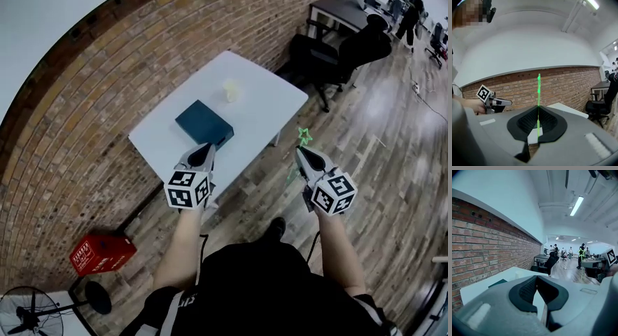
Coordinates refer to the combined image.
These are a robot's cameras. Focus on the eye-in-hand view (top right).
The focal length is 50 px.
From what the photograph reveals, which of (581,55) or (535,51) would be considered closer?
(535,51)

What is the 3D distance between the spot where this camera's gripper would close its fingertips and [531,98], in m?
0.757

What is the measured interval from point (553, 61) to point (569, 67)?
0.488m

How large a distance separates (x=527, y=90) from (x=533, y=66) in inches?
16.20

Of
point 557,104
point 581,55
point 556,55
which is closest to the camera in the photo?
point 557,104

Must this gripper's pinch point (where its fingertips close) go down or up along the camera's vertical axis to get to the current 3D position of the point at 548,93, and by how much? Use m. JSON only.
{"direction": "down", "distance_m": 0.147}

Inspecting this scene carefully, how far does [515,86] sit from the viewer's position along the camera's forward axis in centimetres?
84.2

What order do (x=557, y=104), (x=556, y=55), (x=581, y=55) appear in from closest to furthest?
(x=557, y=104) < (x=556, y=55) < (x=581, y=55)

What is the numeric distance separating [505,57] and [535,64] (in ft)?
1.797

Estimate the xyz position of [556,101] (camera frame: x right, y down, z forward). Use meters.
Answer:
(0.404, 0.344, 0.843)

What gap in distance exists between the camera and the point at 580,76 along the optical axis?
3.121ft

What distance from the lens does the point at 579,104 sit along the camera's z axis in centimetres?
85.8

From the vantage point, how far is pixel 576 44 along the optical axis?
0.963m

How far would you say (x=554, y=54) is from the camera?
2.711ft

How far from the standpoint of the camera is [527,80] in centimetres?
86.9

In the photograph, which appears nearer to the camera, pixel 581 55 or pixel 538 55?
pixel 538 55

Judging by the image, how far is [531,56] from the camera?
78.5 centimetres

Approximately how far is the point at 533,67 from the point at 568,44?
117.8cm

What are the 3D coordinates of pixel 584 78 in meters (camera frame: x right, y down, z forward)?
(1.345, -0.136, 0.959)

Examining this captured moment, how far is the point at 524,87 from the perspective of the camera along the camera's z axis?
2.786ft

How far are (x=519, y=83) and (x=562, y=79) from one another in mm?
858

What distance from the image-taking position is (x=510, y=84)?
0.843 m

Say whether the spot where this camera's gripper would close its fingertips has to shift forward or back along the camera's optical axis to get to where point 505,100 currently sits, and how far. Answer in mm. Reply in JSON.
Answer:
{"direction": "forward", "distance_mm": 135}

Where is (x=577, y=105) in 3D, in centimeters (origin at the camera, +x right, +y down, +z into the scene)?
(98.1, 53.9, 85.0)

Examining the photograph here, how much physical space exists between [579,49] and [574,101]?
1.500 metres

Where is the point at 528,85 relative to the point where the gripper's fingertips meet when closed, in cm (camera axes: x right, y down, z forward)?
(-11.9, -0.9, 75.1)
